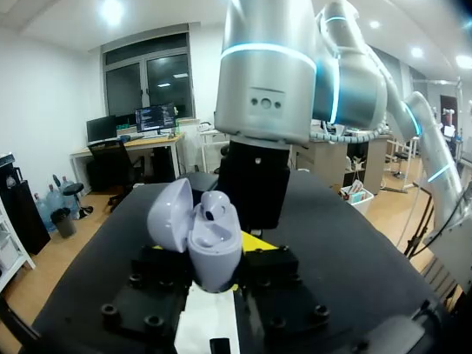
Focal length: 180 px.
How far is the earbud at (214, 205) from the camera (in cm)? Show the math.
True size ~ 1.6 cm
Edges: (201, 207), (230, 203)
Size in pixels = sqrt((230 - 201)**2 + (207 - 203)**2) = 29 px
Distance from the camera = focal length * true size / size in pixels = 180 * 1.6 / 29 = 9.9 cm
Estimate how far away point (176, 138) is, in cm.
212.4
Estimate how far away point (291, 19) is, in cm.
10.8
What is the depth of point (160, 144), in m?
2.031
